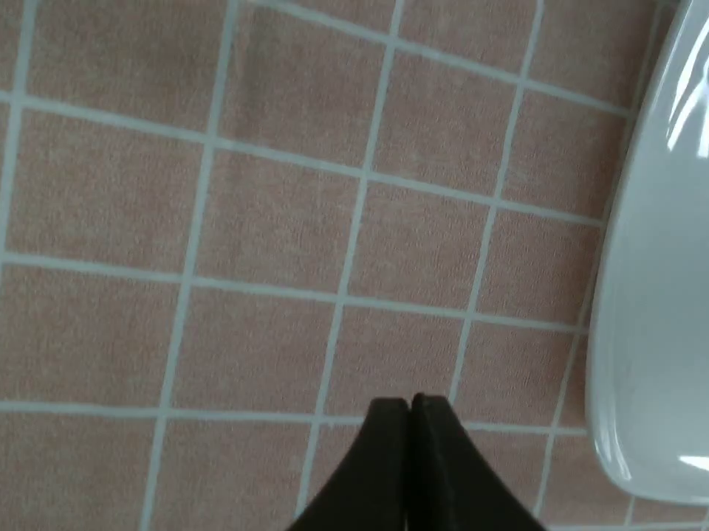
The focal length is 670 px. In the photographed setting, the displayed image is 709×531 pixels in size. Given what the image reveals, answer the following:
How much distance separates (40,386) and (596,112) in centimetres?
19.3

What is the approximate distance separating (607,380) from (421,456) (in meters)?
0.164

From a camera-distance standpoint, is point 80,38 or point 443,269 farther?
point 443,269

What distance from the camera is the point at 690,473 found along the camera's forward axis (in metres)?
0.268

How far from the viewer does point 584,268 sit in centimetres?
23.9

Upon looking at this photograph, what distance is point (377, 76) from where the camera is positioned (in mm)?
198

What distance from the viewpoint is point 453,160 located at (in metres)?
0.212

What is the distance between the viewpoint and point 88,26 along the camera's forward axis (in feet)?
0.558

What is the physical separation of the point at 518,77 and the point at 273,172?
0.086 metres

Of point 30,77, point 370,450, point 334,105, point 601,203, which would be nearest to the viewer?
point 370,450

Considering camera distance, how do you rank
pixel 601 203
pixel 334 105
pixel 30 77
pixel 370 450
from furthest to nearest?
pixel 601 203, pixel 334 105, pixel 30 77, pixel 370 450

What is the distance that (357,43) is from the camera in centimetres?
19.4

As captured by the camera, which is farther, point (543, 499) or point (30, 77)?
point (543, 499)

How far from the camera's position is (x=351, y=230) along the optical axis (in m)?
0.204

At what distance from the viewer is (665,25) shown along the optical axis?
0.758 ft

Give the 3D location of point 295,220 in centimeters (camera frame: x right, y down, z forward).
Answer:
(-1.8, -1.3, 19.8)

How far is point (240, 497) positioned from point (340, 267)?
7.8 cm

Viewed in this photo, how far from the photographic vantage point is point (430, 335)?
22.1cm

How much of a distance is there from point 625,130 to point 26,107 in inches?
7.40

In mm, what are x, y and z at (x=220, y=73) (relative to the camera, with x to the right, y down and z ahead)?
(-36, -52, 183)

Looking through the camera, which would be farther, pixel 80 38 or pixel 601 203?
pixel 601 203

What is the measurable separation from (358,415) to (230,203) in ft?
0.265

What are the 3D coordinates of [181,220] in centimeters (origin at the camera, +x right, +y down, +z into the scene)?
(-4.8, -1.2, 18.7)
